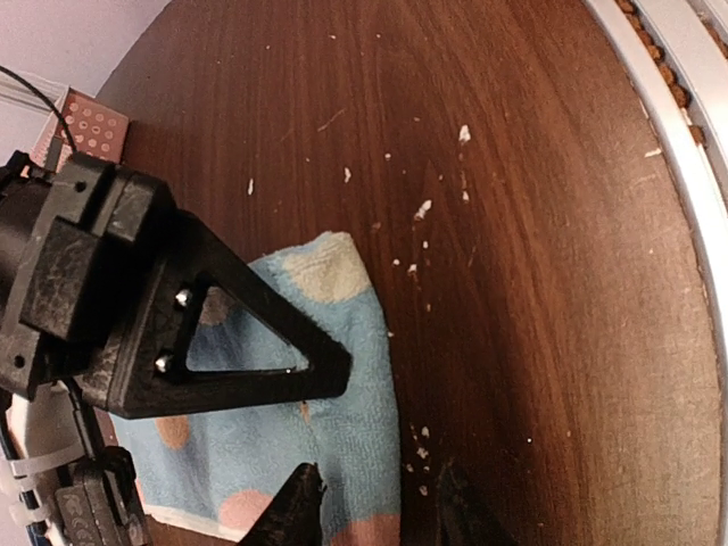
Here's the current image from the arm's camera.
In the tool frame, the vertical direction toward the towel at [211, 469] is down.
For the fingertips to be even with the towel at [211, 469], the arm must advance 4.7 centimetres.
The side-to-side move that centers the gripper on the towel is 8.2 centimetres left.
